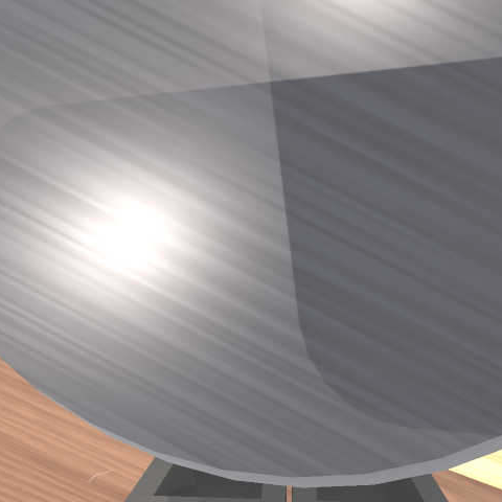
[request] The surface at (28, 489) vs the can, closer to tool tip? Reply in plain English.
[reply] Closest is the can.
